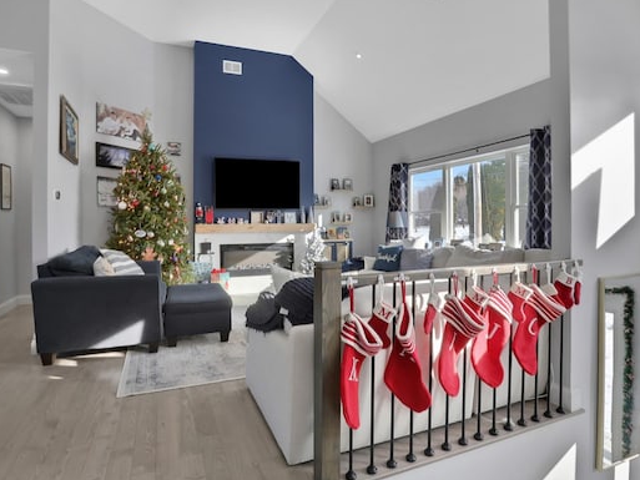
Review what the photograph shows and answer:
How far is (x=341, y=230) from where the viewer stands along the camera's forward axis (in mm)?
6987

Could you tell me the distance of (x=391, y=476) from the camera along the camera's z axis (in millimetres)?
1754

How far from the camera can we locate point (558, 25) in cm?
229

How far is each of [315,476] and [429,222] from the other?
516 centimetres

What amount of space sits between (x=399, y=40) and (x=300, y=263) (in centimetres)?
360

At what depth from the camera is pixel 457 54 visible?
4.46m

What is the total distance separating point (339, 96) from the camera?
6588 millimetres

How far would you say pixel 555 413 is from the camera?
2.33 meters

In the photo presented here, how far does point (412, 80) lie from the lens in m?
5.25

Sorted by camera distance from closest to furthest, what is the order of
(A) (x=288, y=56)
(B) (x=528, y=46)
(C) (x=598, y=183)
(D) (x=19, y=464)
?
(D) (x=19, y=464)
(C) (x=598, y=183)
(B) (x=528, y=46)
(A) (x=288, y=56)

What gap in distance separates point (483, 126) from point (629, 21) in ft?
8.43

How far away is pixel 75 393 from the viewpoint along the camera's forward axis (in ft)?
8.12

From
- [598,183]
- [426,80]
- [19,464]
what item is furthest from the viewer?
[426,80]

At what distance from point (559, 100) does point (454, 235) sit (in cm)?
368

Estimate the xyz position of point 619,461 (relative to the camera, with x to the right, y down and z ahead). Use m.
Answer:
(1.95, 1.45, 2.57)

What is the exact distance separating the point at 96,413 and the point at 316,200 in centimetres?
506

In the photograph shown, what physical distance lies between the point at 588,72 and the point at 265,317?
2.40 m

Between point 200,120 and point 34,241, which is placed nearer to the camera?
point 34,241

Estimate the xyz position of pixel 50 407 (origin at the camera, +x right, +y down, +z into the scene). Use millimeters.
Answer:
(-1675, 1036, 2289)

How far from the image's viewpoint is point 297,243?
21.1 ft

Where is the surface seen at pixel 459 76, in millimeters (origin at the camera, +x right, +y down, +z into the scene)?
(1766, -2077, 4768)

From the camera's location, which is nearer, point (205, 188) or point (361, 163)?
point (205, 188)

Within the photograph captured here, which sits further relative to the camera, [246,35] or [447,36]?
[246,35]
